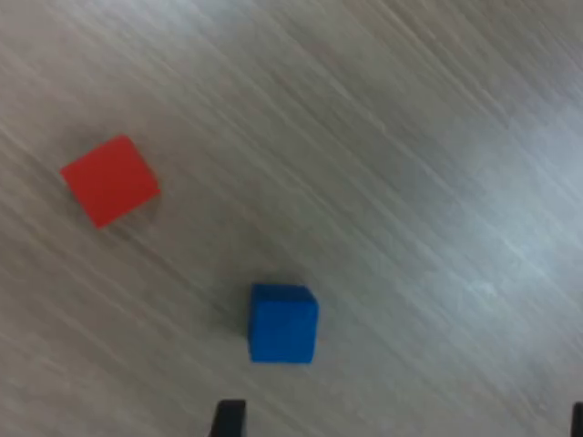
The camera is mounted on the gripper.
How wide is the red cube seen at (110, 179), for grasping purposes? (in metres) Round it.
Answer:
Approx. 0.03 m.
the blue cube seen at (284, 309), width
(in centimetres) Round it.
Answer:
Approx. 3 cm.
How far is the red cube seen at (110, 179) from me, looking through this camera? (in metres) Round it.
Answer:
Approx. 0.20 m.
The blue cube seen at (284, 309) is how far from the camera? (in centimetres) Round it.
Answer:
Approx. 22 cm.
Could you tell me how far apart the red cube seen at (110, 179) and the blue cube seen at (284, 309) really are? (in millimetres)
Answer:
Approx. 82 mm.
